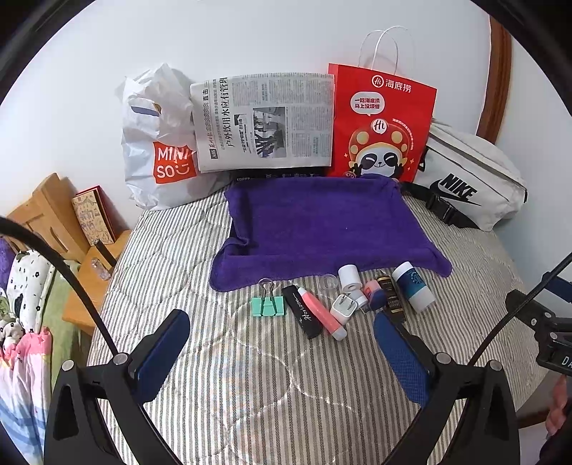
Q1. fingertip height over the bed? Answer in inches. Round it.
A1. ~6 inches.

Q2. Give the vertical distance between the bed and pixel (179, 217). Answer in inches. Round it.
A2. ~0 inches.

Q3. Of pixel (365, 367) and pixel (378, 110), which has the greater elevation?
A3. Pixel (378, 110).

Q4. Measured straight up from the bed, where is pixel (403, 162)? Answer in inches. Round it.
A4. ~3 inches.

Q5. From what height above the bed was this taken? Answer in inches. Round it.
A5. ~11 inches.

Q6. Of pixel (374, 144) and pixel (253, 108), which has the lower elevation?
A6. Pixel (374, 144).

